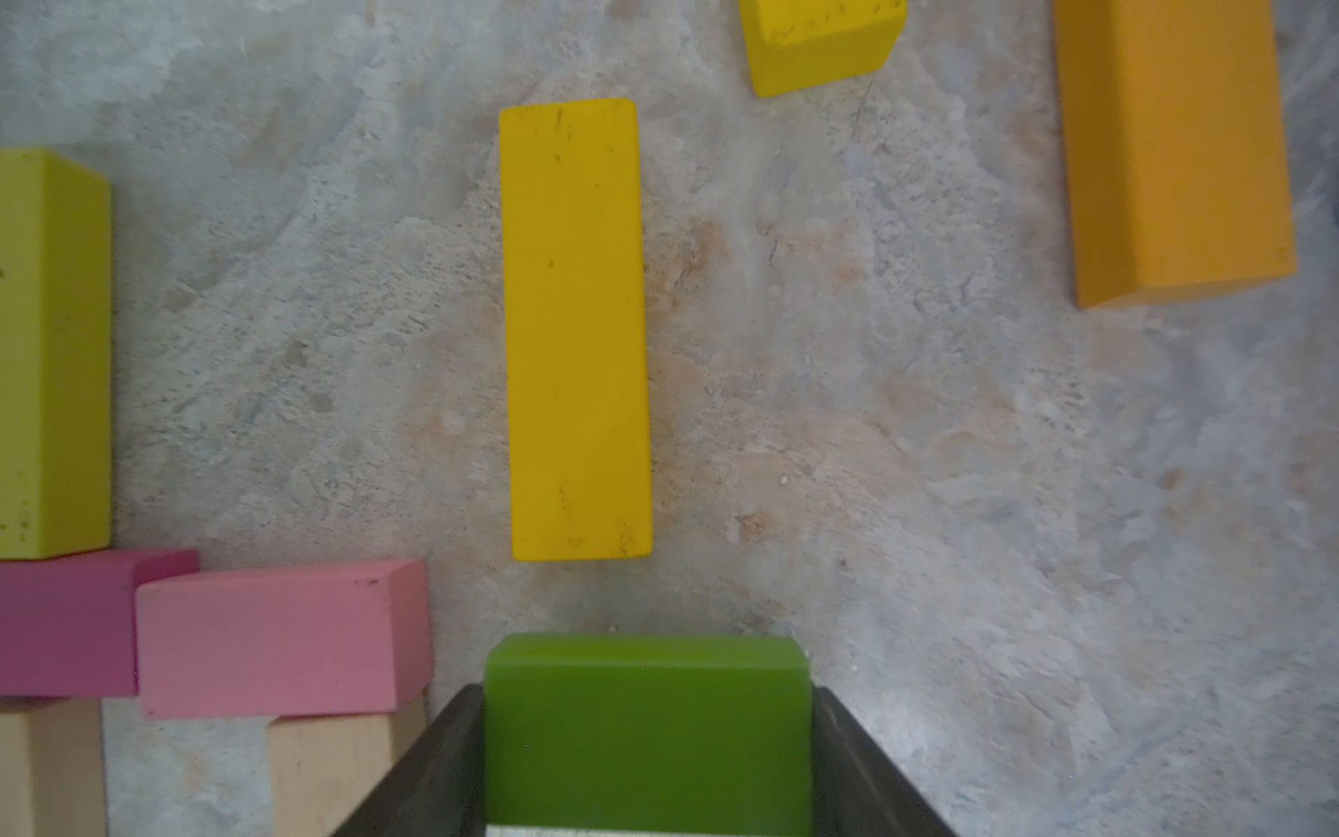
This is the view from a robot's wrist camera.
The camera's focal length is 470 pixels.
Side to side, the width of the yellow bar is about 29 millimetres.
Seen from the camera, the green block lies at a depth of 82 millimetres.
